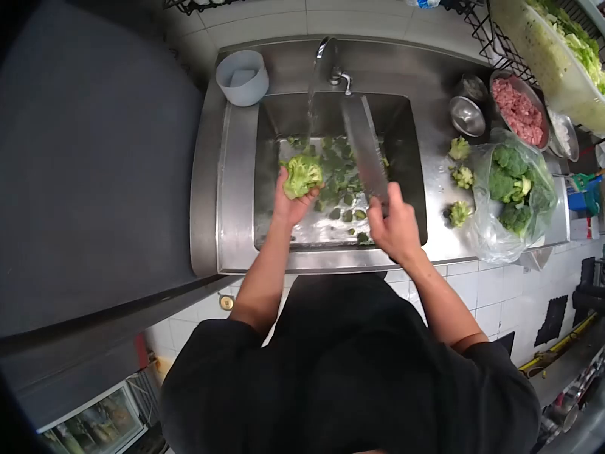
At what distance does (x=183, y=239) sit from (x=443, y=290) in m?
0.56

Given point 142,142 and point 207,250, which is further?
point 207,250

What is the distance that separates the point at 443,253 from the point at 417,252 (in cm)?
39.3

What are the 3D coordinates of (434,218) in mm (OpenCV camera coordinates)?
(409, -24, 638)

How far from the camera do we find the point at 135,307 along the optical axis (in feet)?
1.09

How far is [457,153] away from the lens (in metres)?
0.57

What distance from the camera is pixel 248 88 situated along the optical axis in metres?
0.61

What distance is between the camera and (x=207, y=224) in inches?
24.17

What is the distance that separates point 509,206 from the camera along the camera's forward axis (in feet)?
1.74

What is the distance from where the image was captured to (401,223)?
331mm

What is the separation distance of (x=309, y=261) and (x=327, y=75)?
1.971 ft

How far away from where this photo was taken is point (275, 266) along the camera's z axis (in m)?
0.49

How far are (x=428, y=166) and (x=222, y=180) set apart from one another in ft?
2.09

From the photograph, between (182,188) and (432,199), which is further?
(432,199)

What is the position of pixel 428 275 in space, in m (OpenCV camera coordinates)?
(0.214, 0.085, 0.351)

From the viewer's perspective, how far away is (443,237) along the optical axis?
646 millimetres

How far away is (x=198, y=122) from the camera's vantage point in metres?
0.53

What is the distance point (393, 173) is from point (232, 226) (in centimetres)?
73.5

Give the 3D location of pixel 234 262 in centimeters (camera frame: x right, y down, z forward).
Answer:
(-19.9, 10.3, 65.3)

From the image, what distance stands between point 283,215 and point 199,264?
0.835 feet

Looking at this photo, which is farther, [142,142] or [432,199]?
[432,199]
